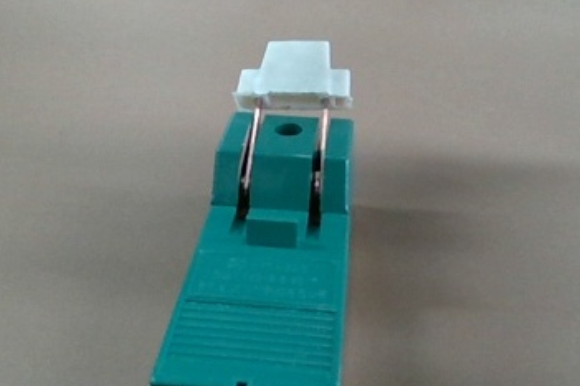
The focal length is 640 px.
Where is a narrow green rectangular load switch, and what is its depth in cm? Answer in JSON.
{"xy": [247, 375], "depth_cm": 14.5}
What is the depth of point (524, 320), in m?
0.203
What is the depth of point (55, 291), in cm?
21.1
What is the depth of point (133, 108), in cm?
32.2
